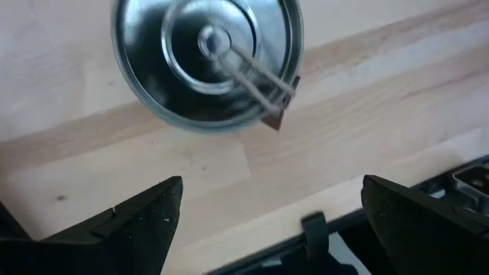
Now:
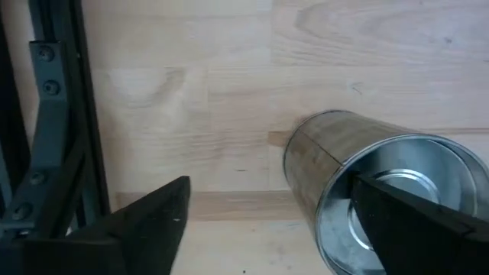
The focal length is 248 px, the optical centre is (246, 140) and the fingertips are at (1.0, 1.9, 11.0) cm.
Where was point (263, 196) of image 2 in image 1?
[140, 106]
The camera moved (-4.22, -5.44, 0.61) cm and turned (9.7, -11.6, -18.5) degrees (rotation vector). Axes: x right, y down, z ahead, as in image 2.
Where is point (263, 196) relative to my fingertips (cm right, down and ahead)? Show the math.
Match in image 1: (140, 106)
Lens distortion: small
Without the rotation = (140, 106) rotated by (-9.7, 11.6, 18.5) degrees = (204, 127)
Disparity in y = 127 - 196 = -69 px
Pixels from centre = 127 - 140 = -13 px
Depth = (focal length * move down - pixels from centre * move ahead) / disparity = (248 * (-5.44) - (-13) * 0.61) / (-69) = (-1349.12 - (-7.93)) / (-69) = -1341.19 / (-69) = 19.4 cm
Right of the camera = (x - centre x) * depth / focal length = (263 - 246) * 19.4 / 248 = 1.3 cm
Down from the camera = (y - centre y) * depth / focal length = (196 - 140) * 19.4 / 248 = 4.4 cm
Offset = (right, down, depth) - fingertips = (1.3, 4.4, 19.4) - (1.0, 1.9, 11.0) = (0.3, 2.5, 8.4) cm
If I closed now, would that point be between the fingertips? no
